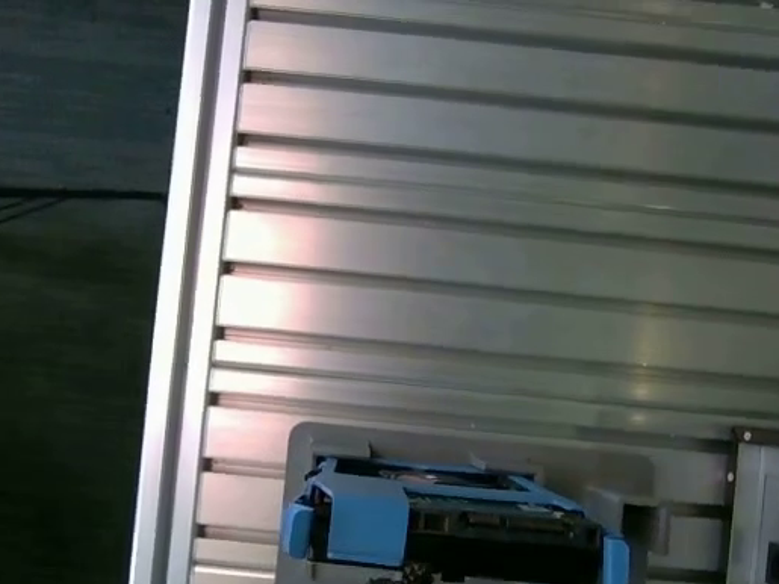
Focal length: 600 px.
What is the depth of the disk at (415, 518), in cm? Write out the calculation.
Physical size ≈ 11.4 cm
Edges: (287, 507), (626, 538)
Size in pixels = √((626 - 287)² + (538 - 507)²) = 340 px
Distance from the camera = focal length × physical size / size in pixels = 600 × 11.4 / 340 = 20.1 cm
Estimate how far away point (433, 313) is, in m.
0.362
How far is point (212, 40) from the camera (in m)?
0.369
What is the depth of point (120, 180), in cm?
120.0
